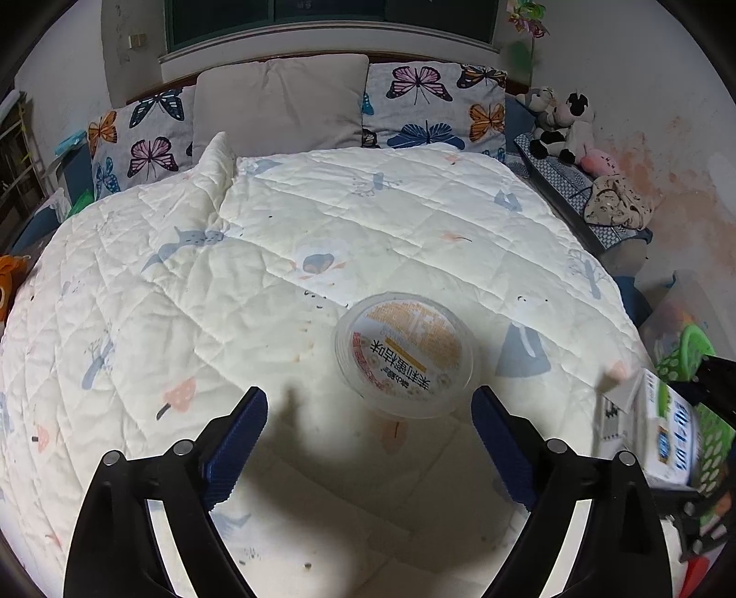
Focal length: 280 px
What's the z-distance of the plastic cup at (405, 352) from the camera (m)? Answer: 0.127 m
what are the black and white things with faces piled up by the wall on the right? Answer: stuffed animals
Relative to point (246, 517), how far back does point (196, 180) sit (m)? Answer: 0.131 m
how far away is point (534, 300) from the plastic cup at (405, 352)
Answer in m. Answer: 0.132 m
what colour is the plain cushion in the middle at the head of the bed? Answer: light grey-beige
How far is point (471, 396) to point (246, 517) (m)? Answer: 0.135 m
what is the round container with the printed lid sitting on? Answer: it's sitting on the white quilted bedspread.
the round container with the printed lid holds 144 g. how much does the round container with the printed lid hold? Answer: 144 g
